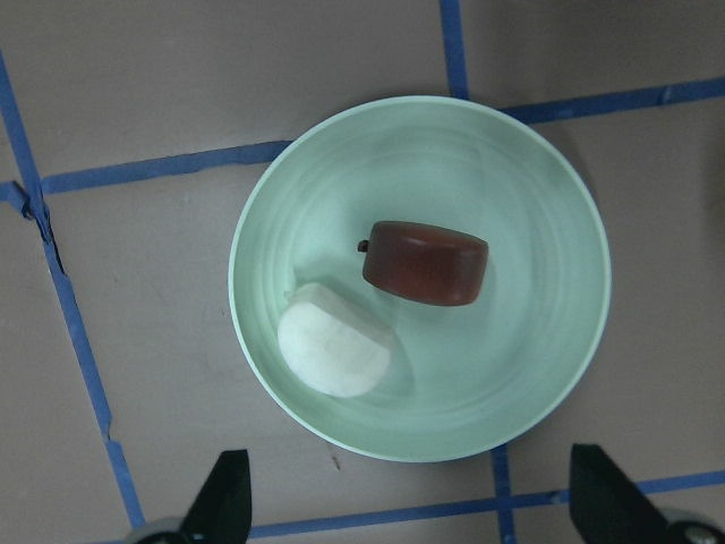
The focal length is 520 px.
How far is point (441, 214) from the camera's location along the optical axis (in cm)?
26.6

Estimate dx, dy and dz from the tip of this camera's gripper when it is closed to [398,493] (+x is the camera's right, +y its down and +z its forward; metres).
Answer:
(0.007, 0.078, 0.161)

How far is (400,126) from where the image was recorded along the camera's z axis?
25.0 centimetres

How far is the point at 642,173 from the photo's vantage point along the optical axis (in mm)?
260

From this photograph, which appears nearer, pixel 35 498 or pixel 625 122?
pixel 625 122

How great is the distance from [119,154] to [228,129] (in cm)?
5.8

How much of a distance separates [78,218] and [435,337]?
0.657 ft

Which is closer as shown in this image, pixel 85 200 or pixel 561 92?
pixel 561 92

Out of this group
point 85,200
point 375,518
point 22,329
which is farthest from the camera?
point 375,518

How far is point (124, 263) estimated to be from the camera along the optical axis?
0.283 m

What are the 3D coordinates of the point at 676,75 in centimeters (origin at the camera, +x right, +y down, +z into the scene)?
(14.6, -9.3, 24.7)

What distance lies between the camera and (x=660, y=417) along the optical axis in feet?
0.980

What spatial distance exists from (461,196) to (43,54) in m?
0.216

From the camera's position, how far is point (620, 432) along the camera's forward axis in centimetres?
30.2

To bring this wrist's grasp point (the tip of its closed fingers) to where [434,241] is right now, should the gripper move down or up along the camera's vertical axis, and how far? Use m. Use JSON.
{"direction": "up", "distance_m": 0.071}

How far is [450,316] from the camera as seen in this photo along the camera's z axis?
283mm

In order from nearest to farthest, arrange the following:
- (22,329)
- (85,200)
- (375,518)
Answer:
(85,200) < (22,329) < (375,518)

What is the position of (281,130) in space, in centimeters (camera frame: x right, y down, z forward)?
(-4.3, -7.0, 26.1)

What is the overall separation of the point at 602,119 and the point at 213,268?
0.693 feet

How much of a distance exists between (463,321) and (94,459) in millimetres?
239

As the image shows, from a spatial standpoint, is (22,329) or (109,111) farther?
(22,329)

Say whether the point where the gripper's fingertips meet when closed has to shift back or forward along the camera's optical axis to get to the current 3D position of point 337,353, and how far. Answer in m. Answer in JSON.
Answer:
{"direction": "forward", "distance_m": 0.109}

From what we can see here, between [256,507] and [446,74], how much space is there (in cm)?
27.5

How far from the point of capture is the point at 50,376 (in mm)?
304

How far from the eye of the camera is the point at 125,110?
0.852 feet

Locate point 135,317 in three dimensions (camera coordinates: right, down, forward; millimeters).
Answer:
(-129, 26, 292)

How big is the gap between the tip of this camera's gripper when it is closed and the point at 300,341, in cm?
11.9
